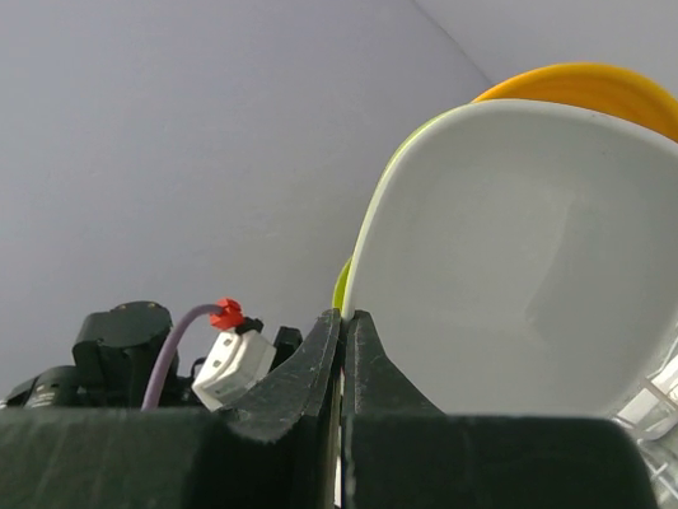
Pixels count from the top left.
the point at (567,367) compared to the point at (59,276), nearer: the point at (567,367)
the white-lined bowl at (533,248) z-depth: 15.4 cm
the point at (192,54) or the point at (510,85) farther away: the point at (192,54)
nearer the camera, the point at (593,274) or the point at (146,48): the point at (593,274)
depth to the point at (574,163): 13.9 cm
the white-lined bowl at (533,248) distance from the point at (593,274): 2.2 cm
